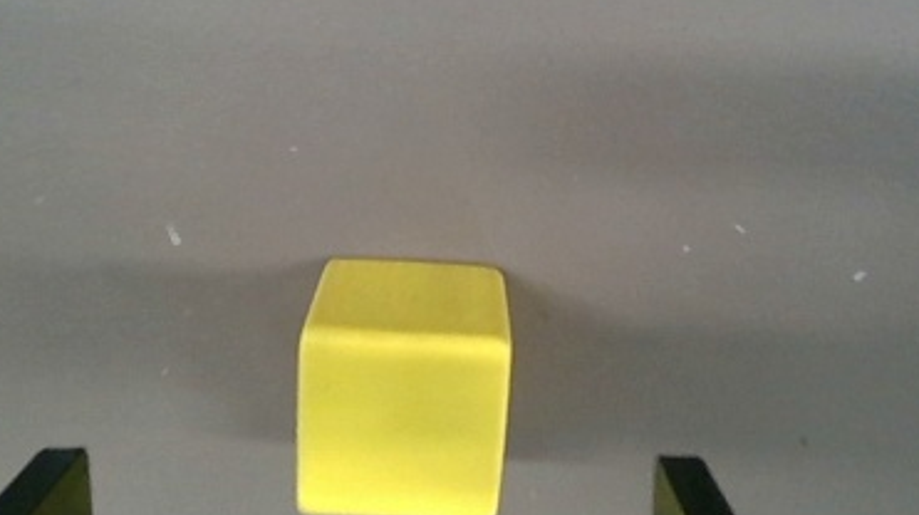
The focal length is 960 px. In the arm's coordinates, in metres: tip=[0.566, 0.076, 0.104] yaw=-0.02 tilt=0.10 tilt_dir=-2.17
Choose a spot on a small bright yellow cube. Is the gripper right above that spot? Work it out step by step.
Small bright yellow cube: pixel (402, 409)
Going straight down, the gripper lands at: (410, 329)
Offset right in the image ≈ -0.003 m
Offset up in the image ≈ -0.017 m
Image right, in the arm's axes = (cos(yaw), sin(yaw)) = (cos(-0.02), sin(-0.02)) = (1.000, -0.020)
Image up, in the arm's axes = (-sin(yaw), cos(yaw)) = (0.020, 1.000)
Move = offset right × image right + offset up × image up = -0.003 × (1.000, -0.020) + (-0.017) × (0.020, 1.000) = (-0.003, -0.017) m
Target = tip + move = (0.566, 0.076) + (-0.003, -0.017) = (0.563, 0.059) m
Length of the move = √((-0.003)² + (-0.017)²) = 0.017 m
Lined up (within 0.02 m)? 0.017 < 0.02, so yes
